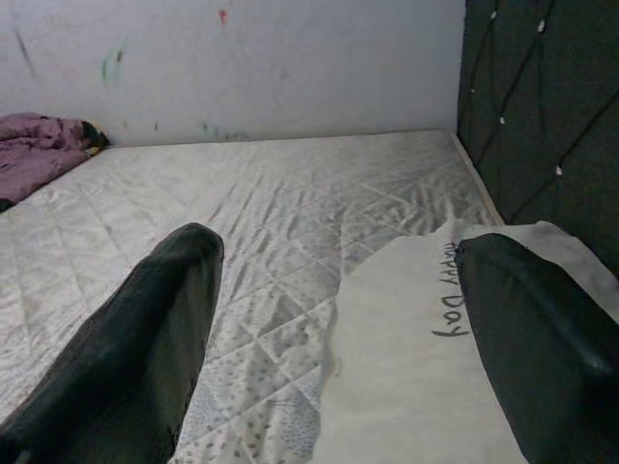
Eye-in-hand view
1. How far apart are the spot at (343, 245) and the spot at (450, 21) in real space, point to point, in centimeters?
approx 72.7 cm
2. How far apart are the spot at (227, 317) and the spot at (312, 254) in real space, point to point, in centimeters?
approx 20.5 cm
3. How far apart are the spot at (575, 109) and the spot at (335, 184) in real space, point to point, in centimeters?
approx 56.4 cm
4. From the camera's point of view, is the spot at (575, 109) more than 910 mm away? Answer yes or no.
no
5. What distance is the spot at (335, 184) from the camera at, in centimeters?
98.9 cm, roughly.
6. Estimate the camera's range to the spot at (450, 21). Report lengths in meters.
Looks like 1.061 m.
